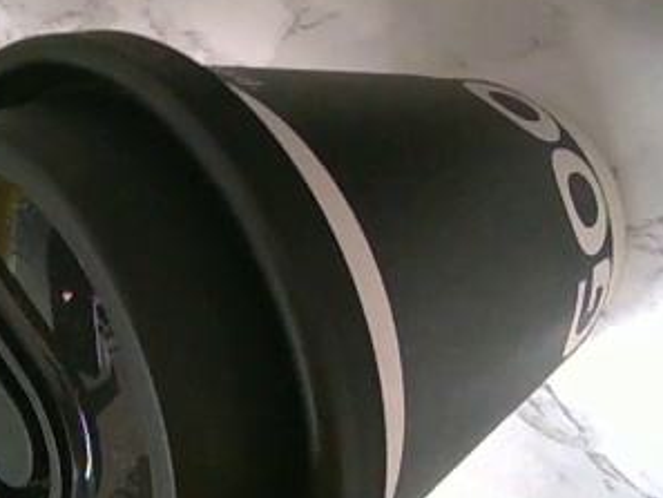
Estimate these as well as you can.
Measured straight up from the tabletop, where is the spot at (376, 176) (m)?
0.082 metres
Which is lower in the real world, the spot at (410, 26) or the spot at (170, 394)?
The spot at (410, 26)
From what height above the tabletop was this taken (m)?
0.171 metres
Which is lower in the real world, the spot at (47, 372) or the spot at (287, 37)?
The spot at (287, 37)
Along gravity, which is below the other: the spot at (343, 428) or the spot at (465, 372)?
The spot at (465, 372)
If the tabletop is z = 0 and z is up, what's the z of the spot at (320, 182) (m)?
0.093 metres
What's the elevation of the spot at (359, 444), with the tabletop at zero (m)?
0.102 metres
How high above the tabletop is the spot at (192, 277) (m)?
0.112 metres
